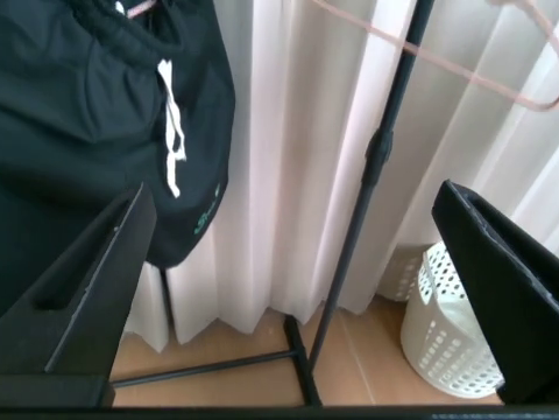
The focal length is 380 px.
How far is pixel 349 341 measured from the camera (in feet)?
3.967

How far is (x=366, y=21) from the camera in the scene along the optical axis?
2.009 feet

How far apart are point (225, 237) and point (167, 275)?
0.169m

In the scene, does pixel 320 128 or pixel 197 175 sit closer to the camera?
pixel 197 175

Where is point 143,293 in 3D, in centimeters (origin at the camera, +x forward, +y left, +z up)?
(95.5, 34.6, -21.1)

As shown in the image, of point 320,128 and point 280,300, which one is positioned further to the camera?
point 280,300

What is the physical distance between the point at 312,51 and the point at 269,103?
12.0 centimetres

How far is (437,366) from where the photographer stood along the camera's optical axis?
103.4 cm

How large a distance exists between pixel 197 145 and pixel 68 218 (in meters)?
0.261

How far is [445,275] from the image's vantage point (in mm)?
1190

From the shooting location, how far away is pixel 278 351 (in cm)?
116.1

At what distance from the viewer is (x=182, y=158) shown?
0.489m

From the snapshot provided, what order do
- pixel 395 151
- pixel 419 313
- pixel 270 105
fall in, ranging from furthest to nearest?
pixel 419 313
pixel 395 151
pixel 270 105

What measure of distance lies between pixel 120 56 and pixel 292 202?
0.609 meters

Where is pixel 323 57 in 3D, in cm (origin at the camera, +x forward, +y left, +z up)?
(69.1, -7.9, 27.7)

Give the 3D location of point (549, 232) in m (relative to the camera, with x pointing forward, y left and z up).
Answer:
(1.106, -0.776, -0.065)

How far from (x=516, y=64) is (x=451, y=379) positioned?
78.4cm

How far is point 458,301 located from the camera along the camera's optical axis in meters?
1.219

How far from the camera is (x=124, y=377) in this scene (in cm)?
105.9

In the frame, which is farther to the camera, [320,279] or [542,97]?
[320,279]

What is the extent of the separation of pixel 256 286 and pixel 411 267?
1.698 ft

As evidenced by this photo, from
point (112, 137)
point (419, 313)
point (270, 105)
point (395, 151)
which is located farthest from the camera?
point (419, 313)

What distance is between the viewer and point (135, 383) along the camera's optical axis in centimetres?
104.7
